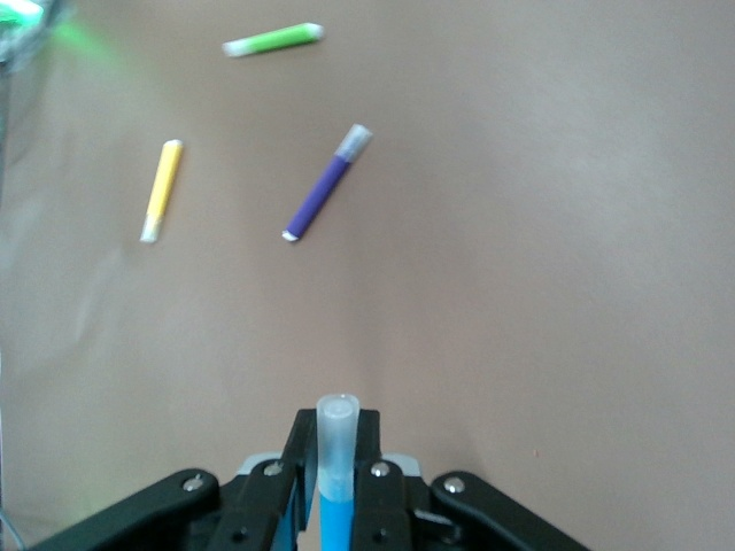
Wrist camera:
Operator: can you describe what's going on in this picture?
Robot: a black robot gripper is at the bottom of the view, holding a light blue marker over a plain brownish surface. three more markers lie spread out on the surface: a green one, a yellow one and a purple one. there's also a green glow in the top left corner.
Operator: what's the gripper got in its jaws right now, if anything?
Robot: it's holding a bright blue marker with a pale, see-through cap.
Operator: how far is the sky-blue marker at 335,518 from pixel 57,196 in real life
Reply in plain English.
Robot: The actual distance between pixel 57,196 and the sky-blue marker at 335,518 is close to 0.75 m.
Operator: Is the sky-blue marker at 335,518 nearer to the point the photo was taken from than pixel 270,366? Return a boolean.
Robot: true
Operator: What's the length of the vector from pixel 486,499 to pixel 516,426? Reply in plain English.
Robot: Straight-line distance, pixel 486,499 to pixel 516,426: 0.25 m.
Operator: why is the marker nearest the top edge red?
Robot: it's not red, it's green.
